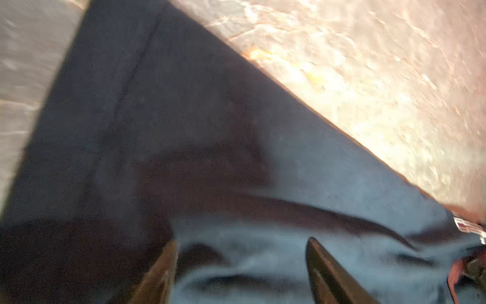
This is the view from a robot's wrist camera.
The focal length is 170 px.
vertical offset, wrist-cam image, gripper line to the navy cloth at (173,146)
It's 44 millimetres up.
What's the along-axis gap between the gripper tips and the navy cloth?
Something like 33 millimetres.
How far does the navy cloth sit to either side of the jaws?
40 millimetres left, more or less.
